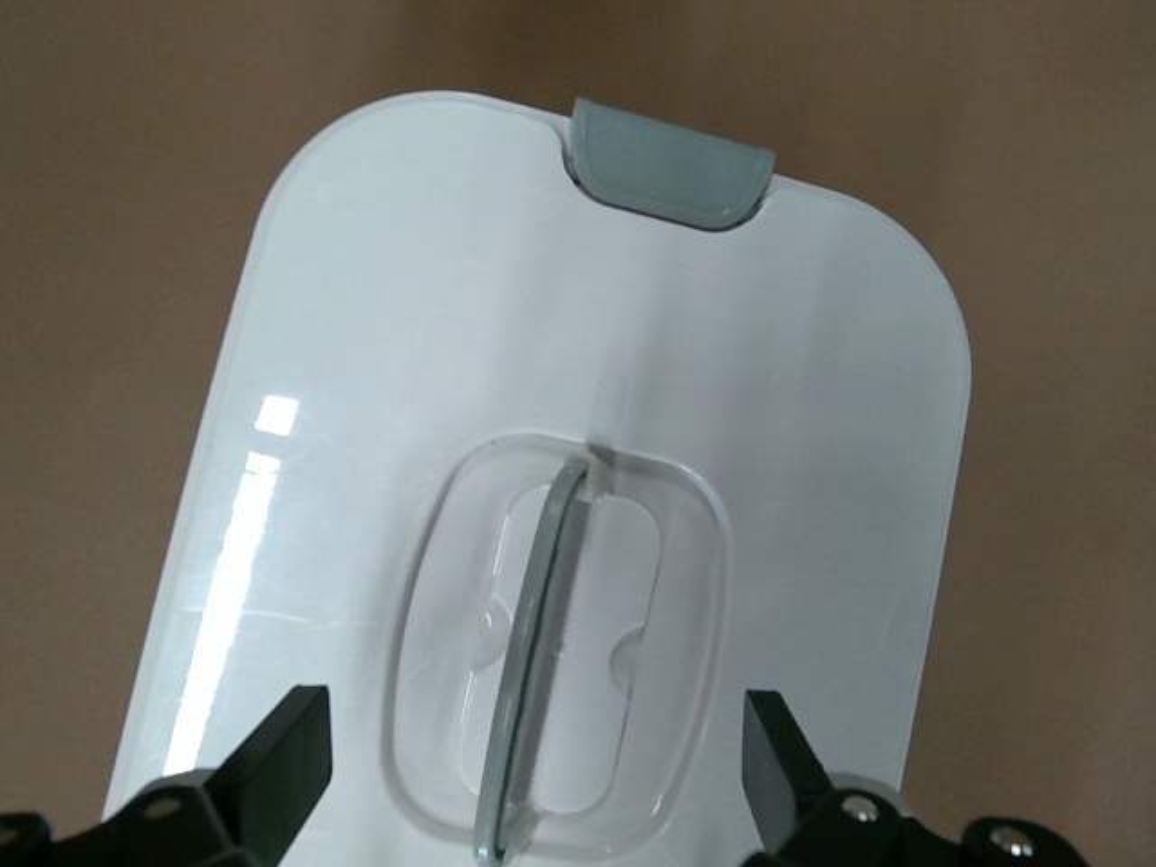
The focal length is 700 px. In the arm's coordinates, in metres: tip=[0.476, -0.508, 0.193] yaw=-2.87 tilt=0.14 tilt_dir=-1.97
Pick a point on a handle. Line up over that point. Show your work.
Handle: at (503, 820)
Spot straight below the gripper: (536, 651)
Error right in the image: about -0.011 m
Error up in the image: about -0.053 m
Image right, in the arm's axes = (cos(yaw), sin(yaw)) = (cos(-2.87), sin(-2.87)) = (-0.963, -0.268)
Image up, in the arm's axes = (-sin(yaw), cos(yaw)) = (0.268, -0.963)
Move = error right * image right + error up * image up = -0.011 * (-0.963, -0.268) + (-0.053) * (0.268, -0.963) = (-0.004, 0.054) m
Goal = tip + move = (0.476, -0.508) + (-0.004, 0.054) = (0.472, -0.454) m
Distance to move = sqrt((-0.004)^2 + 0.054^2) = 0.054 m
Lined up to begin with (within 0.02 m)? 0.054 >= 0.02, so no
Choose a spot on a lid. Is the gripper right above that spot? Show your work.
Lid: at (560, 465)
Spot straight below the gripper: (536, 651)
Error right in the image: about 0.009 m
Error up in the image: about 0.057 m
Image right, in the arm's axes = (cos(yaw), sin(yaw)) = (cos(-2.87), sin(-2.87)) = (-0.963, -0.268)
Image up, in the arm's axes = (-sin(yaw), cos(yaw)) = (0.268, -0.963)
Move = error right * image right + error up * image up = 0.009 * (-0.963, -0.268) + 0.057 * (0.268, -0.963) = (0.007, -0.057) m
Goal = tip + move = (0.476, -0.508) + (0.007, -0.057) = (0.483, -0.565) m
Distance to move = sqrt(0.007^2 + (-0.057)^2) = 0.057 m
Lined up (within 0.02 m)? 0.057 >= 0.02, so no
